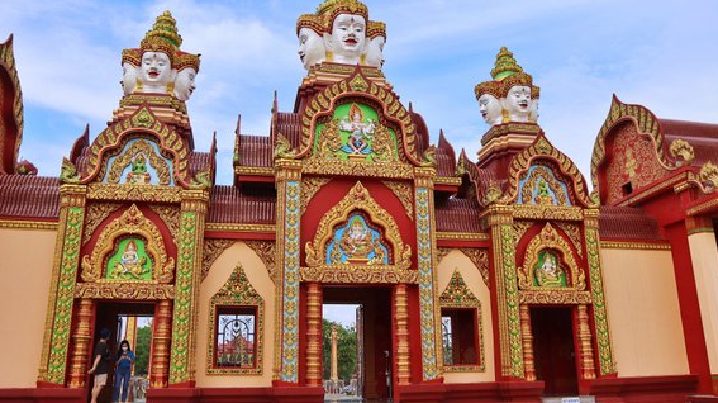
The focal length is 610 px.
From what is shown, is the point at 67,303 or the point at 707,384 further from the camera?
the point at 707,384

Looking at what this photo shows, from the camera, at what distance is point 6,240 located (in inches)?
461

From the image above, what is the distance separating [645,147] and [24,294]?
14768mm

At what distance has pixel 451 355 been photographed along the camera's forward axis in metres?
14.3

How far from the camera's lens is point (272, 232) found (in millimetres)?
12558

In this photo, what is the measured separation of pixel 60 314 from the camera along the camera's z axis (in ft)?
36.7

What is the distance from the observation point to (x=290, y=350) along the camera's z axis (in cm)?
1153

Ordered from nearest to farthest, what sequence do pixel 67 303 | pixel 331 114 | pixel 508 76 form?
pixel 67 303
pixel 331 114
pixel 508 76

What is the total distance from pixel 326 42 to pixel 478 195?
5.46 meters

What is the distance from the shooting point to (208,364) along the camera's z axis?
1168 cm

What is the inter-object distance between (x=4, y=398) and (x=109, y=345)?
294 cm

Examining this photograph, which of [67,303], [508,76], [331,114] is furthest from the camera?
[508,76]

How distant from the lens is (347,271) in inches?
482

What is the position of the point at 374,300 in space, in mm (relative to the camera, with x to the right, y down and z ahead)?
(375, 2448, 15125)

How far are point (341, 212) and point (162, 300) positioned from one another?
3.86 metres

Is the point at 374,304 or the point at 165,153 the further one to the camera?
the point at 374,304

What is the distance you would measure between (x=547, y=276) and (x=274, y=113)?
7.19m

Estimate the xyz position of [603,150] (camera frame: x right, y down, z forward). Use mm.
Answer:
(7101, -1491, 17684)

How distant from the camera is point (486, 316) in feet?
43.7

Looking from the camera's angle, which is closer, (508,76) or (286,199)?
(286,199)

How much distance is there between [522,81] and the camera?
54.9 feet

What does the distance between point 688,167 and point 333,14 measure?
9309 millimetres

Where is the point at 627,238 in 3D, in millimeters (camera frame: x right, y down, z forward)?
(6527, 907, 14818)
